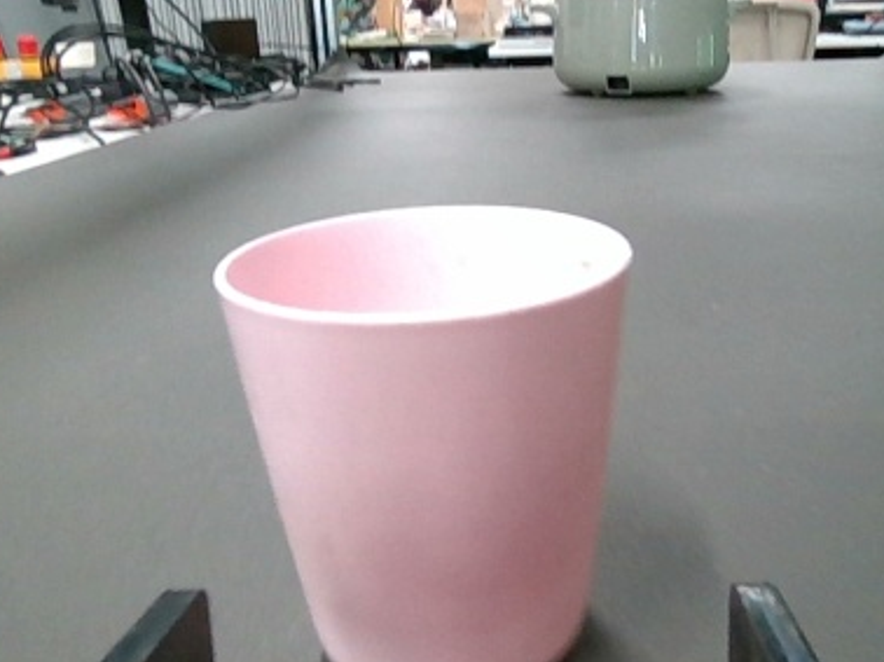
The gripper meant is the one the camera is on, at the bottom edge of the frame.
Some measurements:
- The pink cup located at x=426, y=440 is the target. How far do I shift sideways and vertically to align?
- Translate 0.7 cm left and 4.2 cm up.
